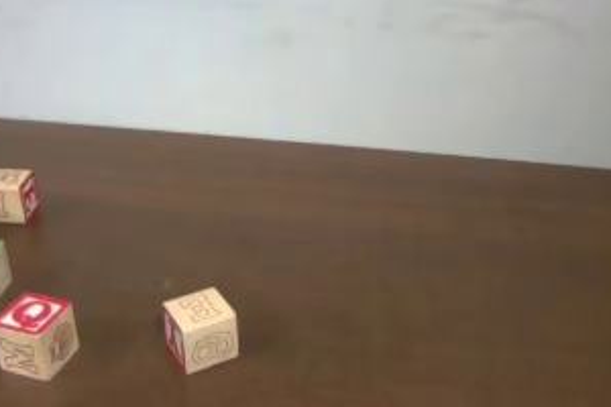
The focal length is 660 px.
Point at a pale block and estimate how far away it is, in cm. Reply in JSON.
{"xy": [198, 312], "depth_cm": 35.1}
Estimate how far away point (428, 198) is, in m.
0.550
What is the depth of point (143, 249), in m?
0.456
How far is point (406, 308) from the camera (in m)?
0.415
